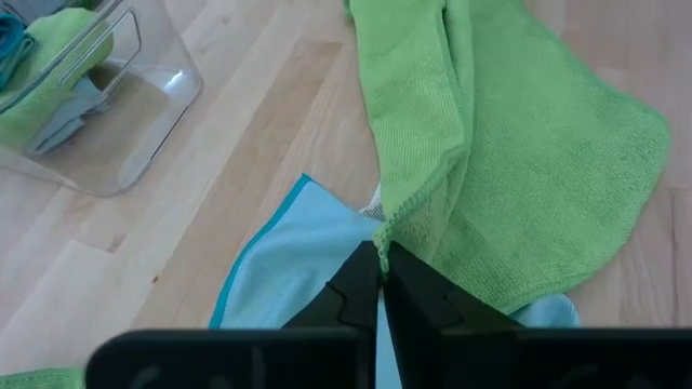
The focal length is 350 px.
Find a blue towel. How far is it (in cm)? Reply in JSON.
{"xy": [301, 246], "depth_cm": 22.5}
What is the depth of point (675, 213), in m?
0.213
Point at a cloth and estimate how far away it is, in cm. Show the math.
Pixel: (66, 122)
Endpoints: (33, 154), (97, 90)
Size in the image = √((97 − 33)² + (154 − 90)²) = 91 px
Actual size ≈ 8.0 cm
Distance = focal length × actual size ÷ size in the image = 350 × 8.0 ÷ 91 = 30.8 cm
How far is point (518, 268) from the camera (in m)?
0.200
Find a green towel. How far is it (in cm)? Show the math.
Pixel: (522, 151)
Endpoints: (380, 162), (667, 127)
Size in the image = √((667 − 380)² + (162 − 127)²) = 289 px
Actual size ≈ 19.1 cm
Distance = focal length × actual size ÷ size in the image = 350 × 19.1 ÷ 289 = 23.1 cm
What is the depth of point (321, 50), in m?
0.335
